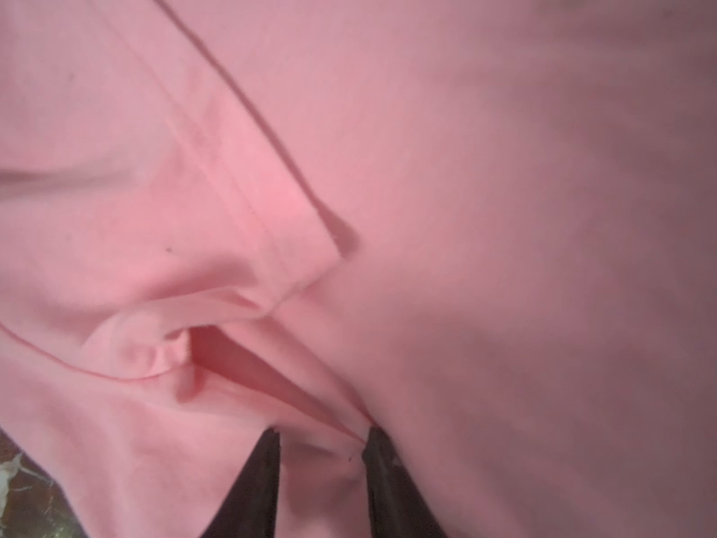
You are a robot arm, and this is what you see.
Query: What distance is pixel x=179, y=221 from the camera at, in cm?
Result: 9.1 cm.
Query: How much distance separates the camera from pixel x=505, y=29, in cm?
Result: 8.9 cm.
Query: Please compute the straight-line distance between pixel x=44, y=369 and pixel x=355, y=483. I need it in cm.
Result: Straight line: 12.2 cm.
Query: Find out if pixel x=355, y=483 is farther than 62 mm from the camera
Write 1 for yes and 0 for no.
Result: 1
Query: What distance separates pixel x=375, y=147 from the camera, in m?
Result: Pixel x=375, y=147 sits about 0.089 m away.
